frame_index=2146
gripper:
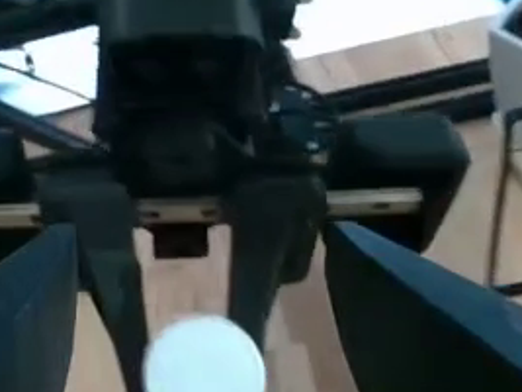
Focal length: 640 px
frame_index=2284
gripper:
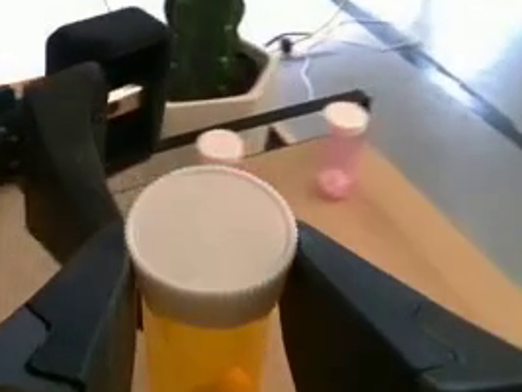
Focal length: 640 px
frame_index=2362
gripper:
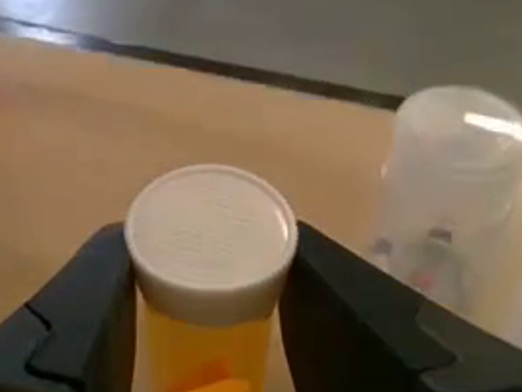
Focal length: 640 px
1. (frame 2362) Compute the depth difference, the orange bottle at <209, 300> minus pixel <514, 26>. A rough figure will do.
about -214 cm
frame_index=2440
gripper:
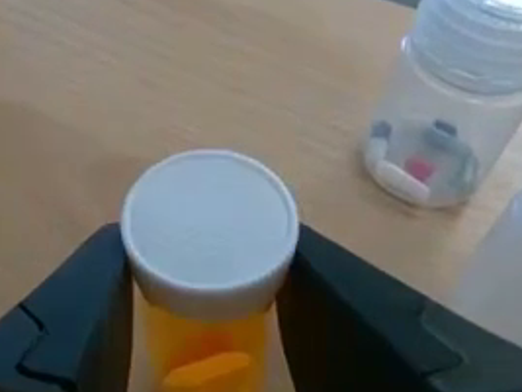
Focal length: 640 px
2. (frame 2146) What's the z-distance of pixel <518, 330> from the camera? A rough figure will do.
about 7 cm
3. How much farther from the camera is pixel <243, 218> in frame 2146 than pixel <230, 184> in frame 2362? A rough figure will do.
10 cm
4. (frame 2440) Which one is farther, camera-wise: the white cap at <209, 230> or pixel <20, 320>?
the white cap at <209, 230>
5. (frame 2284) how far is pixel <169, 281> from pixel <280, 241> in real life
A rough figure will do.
about 2 cm
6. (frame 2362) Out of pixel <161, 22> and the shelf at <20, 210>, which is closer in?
the shelf at <20, 210>
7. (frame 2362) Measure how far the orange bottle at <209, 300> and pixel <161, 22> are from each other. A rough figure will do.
about 226 cm
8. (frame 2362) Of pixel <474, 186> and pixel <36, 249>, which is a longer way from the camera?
pixel <36, 249>
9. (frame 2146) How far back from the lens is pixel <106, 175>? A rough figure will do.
about 20 cm
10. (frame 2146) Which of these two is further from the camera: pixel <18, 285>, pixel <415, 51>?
pixel <415, 51>
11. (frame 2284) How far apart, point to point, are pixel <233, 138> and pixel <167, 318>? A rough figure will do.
about 28 cm
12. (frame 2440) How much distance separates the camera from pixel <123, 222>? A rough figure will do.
about 9 cm
